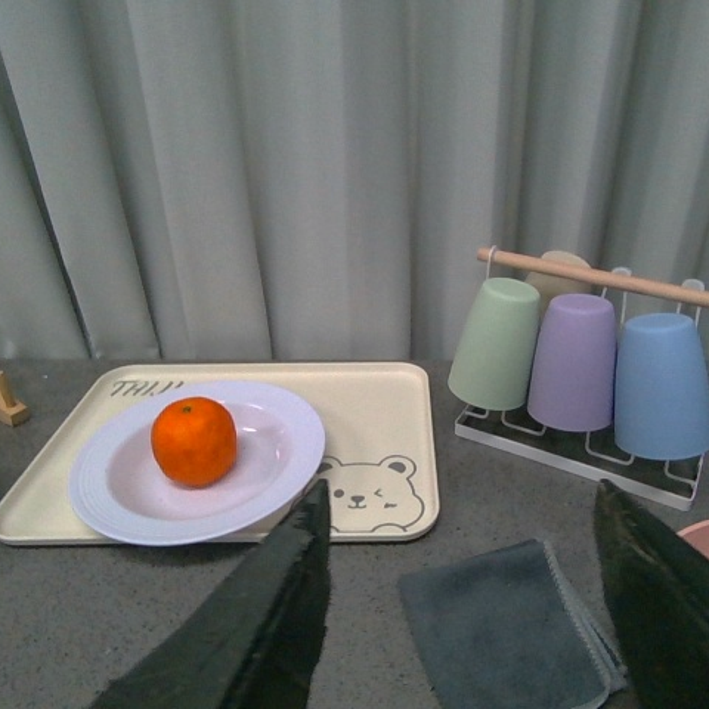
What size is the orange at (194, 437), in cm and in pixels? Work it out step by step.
Actual span ~ 7.8 cm
Edges: (194, 398), (194, 486)
Apparent span = 486 - 398 = 88 px
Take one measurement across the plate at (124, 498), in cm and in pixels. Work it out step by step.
Actual span ~ 22.2 cm
Edges: (71, 504), (321, 421)
Apparent span = sqrt((321 - 71)**2 + (504 - 421)**2) = 263 px
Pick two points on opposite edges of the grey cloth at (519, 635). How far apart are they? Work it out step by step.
Actual span ~ 12.1 cm
Edges: (422, 662), (590, 616)
Apparent span = sqrt((590 - 422)**2 + (662 - 616)**2) = 174 px
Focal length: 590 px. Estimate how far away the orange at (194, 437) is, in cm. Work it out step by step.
Distance = focal length * actual span / apparent span = 590 * 7.8 / 88 = 52.3 cm
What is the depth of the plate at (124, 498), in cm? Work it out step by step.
Distance = focal length * actual span / apparent span = 590 * 22.2 / 263 = 49.8 cm
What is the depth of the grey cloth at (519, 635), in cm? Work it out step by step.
Distance = focal length * actual span / apparent span = 590 * 12.1 / 174 = 41.0 cm
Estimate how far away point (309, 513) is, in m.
0.09
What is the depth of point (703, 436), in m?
0.48
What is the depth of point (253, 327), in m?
0.72
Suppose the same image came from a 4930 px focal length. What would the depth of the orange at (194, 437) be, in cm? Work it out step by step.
Distance = focal length * actual span / apparent span = 4930 * 7.8 / 88 = 437.0 cm
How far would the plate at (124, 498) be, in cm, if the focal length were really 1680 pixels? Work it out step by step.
Distance = focal length * actual span / apparent span = 1680 * 22.2 / 263 = 141.8 cm
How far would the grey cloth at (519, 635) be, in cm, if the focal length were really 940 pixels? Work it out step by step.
Distance = focal length * actual span / apparent span = 940 * 12.1 / 174 = 65.4 cm
